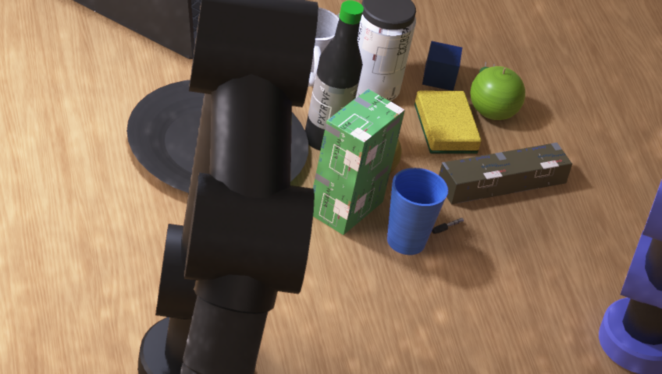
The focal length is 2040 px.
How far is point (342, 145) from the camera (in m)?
2.632
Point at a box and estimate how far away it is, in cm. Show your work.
Position in the image: (356, 160)
Edges: (338, 231), (371, 91)
Size in pixels = sqrt((371 - 338)^2 + (231 - 91)^2) = 144 px
True size: about 19.2 cm
Depth = focal length * true size / size in pixels = 2040 * 19.2 / 144 = 272.0 cm
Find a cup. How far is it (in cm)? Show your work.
Position in the image: (414, 209)
Edges: (393, 248), (427, 169)
Size in pixels = sqrt((427 - 393)^2 + (248 - 169)^2) = 86 px
True size: about 11.4 cm
Depth = focal length * true size / size in pixels = 2040 * 11.4 / 86 = 270.4 cm
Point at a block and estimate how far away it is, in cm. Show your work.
Position in the image: (442, 65)
Edges: (437, 87), (447, 43)
Size in pixels = sqrt((447 - 437)^2 + (87 - 43)^2) = 45 px
True size: about 6.6 cm
Depth = focal length * true size / size in pixels = 2040 * 6.6 / 45 = 299.2 cm
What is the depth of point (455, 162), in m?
2.803
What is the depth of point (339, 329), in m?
2.585
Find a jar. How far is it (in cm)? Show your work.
Position in the image: (385, 45)
Edges: (359, 46), (408, 51)
Size in pixels = sqrt((408 - 359)^2 + (51 - 46)^2) = 49 px
True size: about 7.0 cm
Depth = focal length * true size / size in pixels = 2040 * 7.0 / 49 = 291.4 cm
